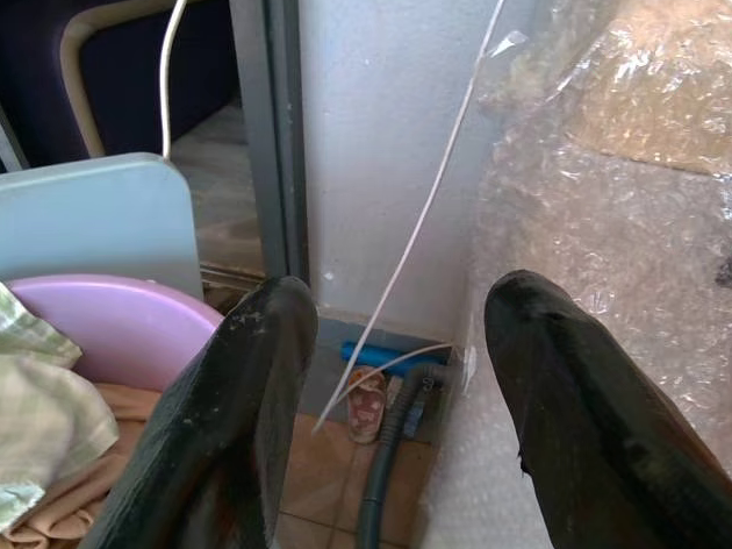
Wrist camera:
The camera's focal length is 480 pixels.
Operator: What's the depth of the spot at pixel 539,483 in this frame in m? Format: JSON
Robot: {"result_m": 0.079}
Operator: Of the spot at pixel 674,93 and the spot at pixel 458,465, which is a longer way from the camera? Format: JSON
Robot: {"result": "spot at pixel 458,465"}
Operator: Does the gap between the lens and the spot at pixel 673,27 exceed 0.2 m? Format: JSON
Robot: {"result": false}
